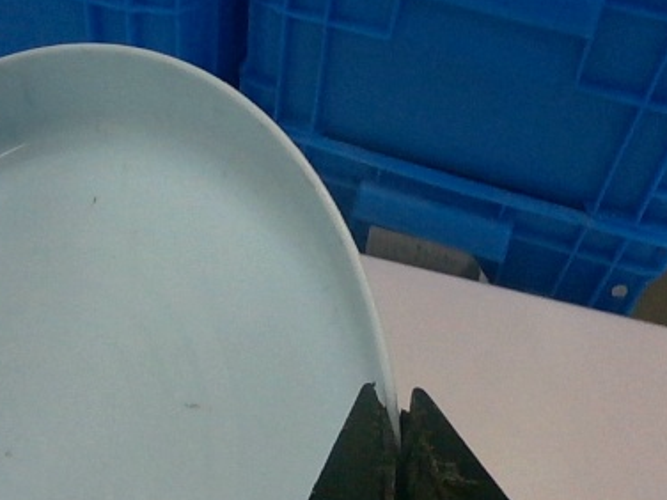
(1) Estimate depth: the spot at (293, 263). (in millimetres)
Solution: 128
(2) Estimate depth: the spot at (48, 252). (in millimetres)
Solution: 158
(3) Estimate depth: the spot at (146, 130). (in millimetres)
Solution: 151
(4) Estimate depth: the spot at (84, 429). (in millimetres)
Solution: 137
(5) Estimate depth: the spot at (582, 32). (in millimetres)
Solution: 370
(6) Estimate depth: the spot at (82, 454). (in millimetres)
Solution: 135
